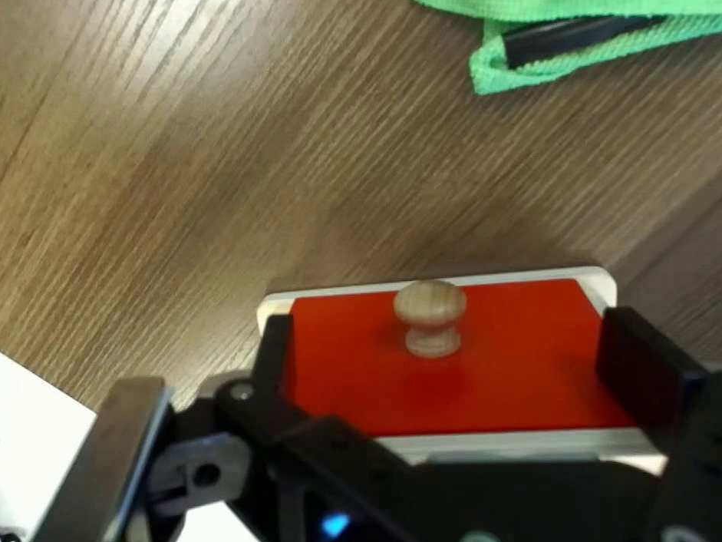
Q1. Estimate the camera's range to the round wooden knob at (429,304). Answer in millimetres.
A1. 189

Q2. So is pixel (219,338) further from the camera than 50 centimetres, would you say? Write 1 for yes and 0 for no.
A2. 0

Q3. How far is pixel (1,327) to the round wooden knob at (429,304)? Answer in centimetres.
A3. 22.7

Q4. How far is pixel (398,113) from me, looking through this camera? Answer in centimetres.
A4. 22.3

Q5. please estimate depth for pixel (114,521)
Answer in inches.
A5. 3.1

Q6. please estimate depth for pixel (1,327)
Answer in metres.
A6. 0.285

